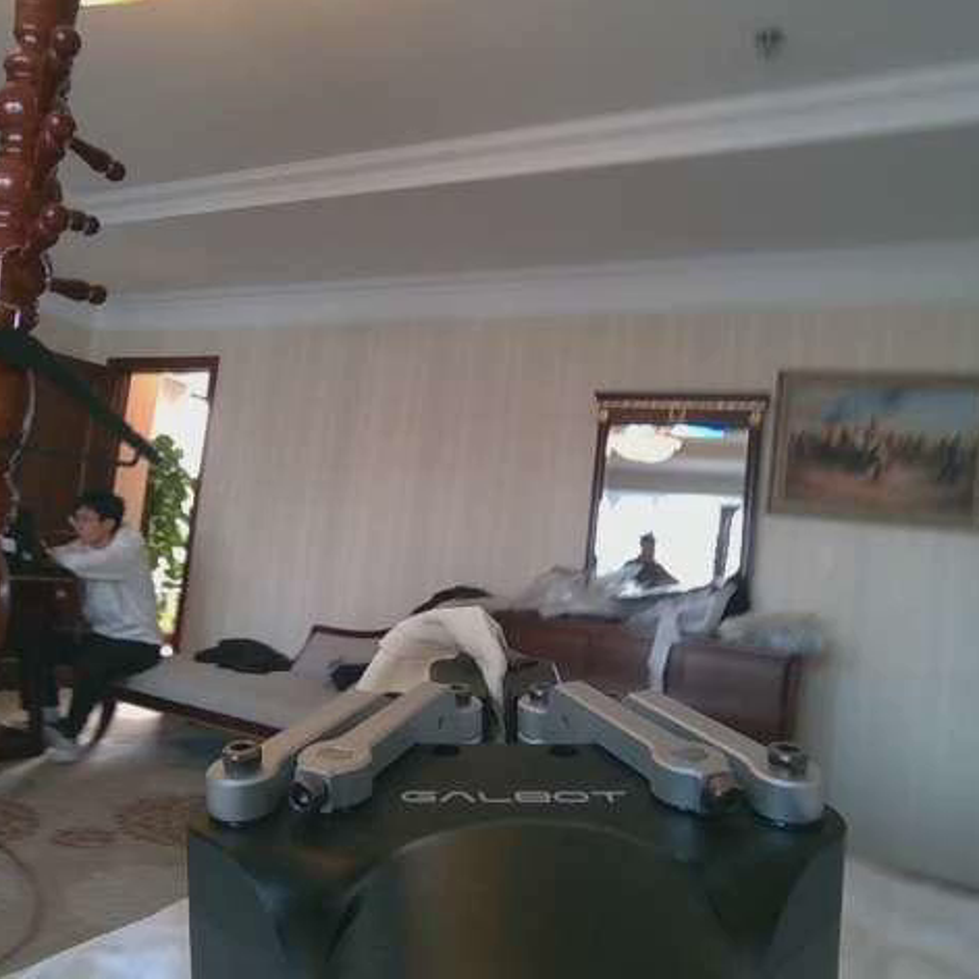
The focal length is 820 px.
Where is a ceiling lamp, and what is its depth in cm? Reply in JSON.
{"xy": [643, 443], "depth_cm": 364.2}
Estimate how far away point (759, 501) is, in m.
3.427
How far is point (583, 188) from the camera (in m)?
3.082
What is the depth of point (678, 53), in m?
2.412
